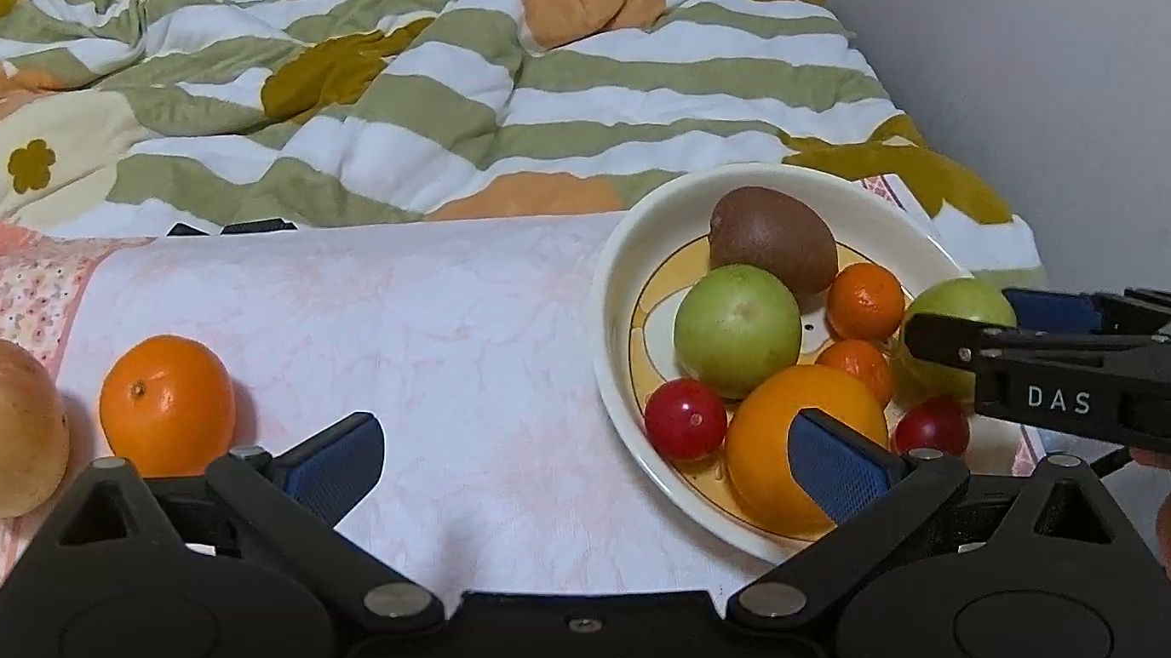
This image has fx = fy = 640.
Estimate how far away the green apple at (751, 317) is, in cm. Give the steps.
Actual size ≈ 5.0 cm
Opposite edges: (681, 364), (790, 292)
Apparent size = √((790 − 681)² + (364 − 292)²) = 131 px
Distance from the camera = focal length × actual size ÷ apparent size = 640 × 5.0 ÷ 131 = 24.4 cm
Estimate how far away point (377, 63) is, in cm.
62.6
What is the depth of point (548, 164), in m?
0.60
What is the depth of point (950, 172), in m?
0.51
